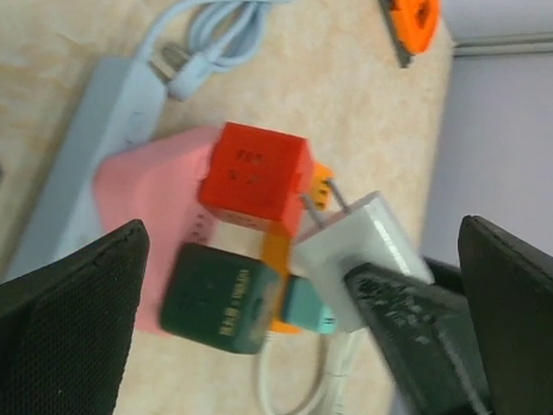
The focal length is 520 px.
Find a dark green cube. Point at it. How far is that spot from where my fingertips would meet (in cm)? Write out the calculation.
Where the fingertips would meet: at (306, 229), depth ≈ 14.9 cm
Dark green cube: at (219, 295), depth ≈ 31.0 cm
Ahead = object depth - fingertip depth = 31.0 - 14.9 = 16.1 cm
Right of the fingertips ≈ -5.2 cm
Down from the fingertips ≈ 6.1 cm
Distance = sqrt(ahead^2 + right^2 + down^2) = sqrt(16.1^2 + (-5.2)^2 + 6.1^2) = 18.0 cm
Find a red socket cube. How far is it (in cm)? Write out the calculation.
Location: (255, 177)
Edges: (208, 163), (307, 191)
Size in the image = sqrt((307 - 208)^2 + (191 - 163)^2) = 103 px
True size ≈ 6.8 cm
Distance = focal length * true size / size in the image = 520 * 6.8 / 103 = 34.3 cm
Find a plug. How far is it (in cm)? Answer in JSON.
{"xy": [362, 241], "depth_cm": 20.2}
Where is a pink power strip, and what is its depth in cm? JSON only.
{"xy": [144, 202], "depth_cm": 27.9}
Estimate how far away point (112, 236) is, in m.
0.12
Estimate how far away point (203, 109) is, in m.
0.40
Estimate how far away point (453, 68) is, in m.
0.97
